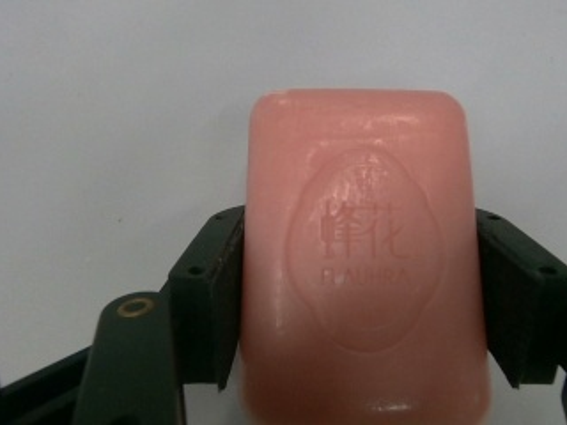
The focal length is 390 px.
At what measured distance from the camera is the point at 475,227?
0.076 m

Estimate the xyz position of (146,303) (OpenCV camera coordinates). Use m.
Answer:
(-0.023, 0.015, 0.066)

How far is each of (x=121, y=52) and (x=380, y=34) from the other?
0.272 ft

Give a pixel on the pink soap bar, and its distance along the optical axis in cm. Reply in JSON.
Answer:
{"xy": [362, 257], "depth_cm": 7.2}

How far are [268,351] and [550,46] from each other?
0.127 meters

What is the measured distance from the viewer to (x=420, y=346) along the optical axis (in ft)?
0.229

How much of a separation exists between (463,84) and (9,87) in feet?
0.465

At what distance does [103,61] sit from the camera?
12.6 centimetres

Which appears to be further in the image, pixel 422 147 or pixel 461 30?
pixel 461 30

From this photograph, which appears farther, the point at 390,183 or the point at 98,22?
the point at 98,22

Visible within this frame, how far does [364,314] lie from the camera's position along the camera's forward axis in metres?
0.071

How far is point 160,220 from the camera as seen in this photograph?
0.113m

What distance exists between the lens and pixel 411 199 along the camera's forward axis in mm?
73

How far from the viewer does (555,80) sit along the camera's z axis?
4.50 inches

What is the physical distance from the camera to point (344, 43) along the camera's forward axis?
0.122 m

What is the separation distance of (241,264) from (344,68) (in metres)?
0.074

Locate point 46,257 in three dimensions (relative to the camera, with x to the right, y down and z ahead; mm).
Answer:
(-66, 13, 113)

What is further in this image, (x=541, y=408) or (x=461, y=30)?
(x=461, y=30)
